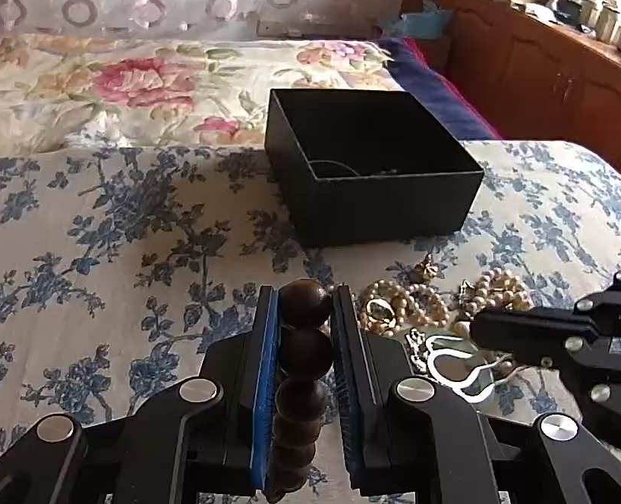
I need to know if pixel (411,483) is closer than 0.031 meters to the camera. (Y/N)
N.
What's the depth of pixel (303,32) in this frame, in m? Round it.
2.06
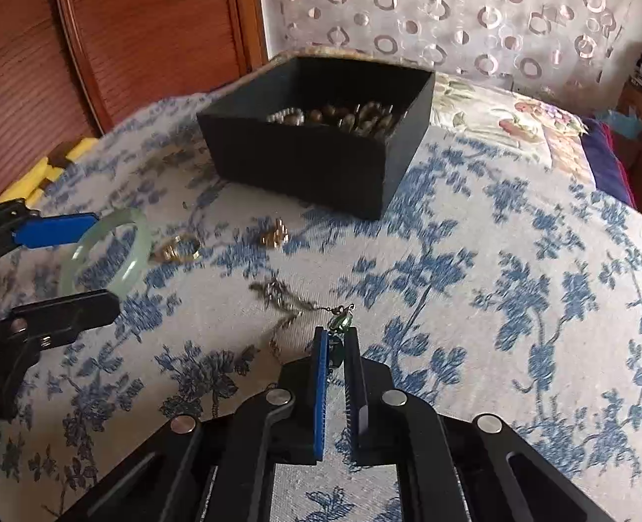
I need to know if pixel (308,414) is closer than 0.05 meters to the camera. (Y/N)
N.
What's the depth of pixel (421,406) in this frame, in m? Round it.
0.07
